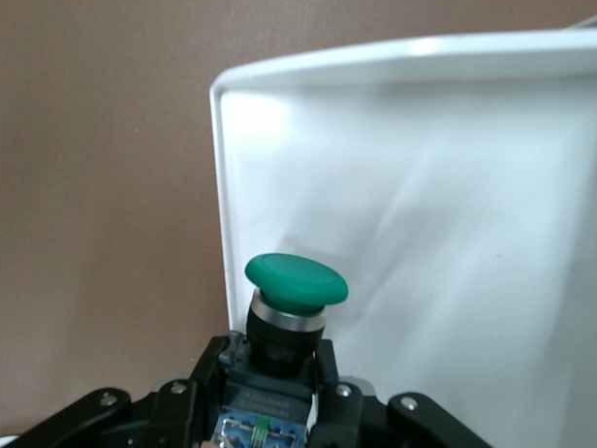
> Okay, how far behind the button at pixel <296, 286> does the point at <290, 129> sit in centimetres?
5.3 cm
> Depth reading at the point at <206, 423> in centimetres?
12.4 cm
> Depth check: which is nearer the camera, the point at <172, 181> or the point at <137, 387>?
the point at <172, 181>
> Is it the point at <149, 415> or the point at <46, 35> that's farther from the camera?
the point at <46, 35>
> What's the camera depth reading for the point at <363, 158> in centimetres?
18.3 cm
